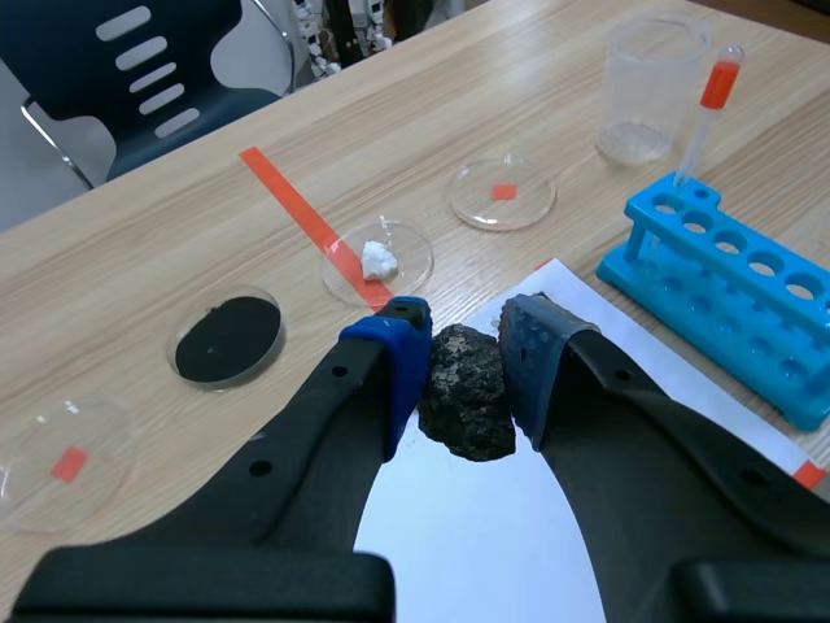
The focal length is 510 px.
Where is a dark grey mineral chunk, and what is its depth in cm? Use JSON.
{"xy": [464, 405], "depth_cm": 13.4}
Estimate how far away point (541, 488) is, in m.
0.296
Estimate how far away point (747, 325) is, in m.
0.321
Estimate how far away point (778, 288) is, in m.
0.269
